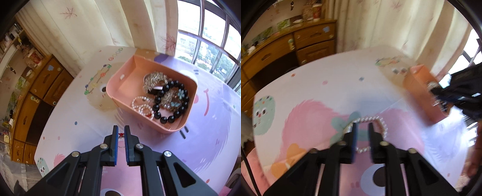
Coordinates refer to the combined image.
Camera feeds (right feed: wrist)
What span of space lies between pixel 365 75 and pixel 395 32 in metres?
0.345

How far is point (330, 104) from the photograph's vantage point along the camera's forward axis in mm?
179

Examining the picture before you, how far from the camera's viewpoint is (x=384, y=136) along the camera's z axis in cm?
16.0

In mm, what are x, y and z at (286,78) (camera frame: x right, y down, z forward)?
(-218, -69, 197)

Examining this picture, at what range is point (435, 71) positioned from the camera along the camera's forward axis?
0.999 ft

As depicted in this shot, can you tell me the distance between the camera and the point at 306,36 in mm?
454

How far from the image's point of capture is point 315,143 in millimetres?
134

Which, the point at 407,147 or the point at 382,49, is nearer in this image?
the point at 407,147

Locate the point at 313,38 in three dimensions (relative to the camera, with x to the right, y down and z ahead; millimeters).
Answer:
(-354, -480, 506)

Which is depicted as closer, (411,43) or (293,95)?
(293,95)

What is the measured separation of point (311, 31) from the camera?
44.4cm

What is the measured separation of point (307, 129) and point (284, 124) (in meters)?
0.058

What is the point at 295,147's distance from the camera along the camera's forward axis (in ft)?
0.398

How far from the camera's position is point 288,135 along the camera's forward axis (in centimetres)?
12.8

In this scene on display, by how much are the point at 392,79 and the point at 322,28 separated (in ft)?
2.142

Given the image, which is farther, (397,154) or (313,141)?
(313,141)

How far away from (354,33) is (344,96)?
1.608ft

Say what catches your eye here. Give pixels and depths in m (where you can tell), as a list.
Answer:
- pearl bracelet (373, 125)
- blurred orange block (421, 93): 0.194 m
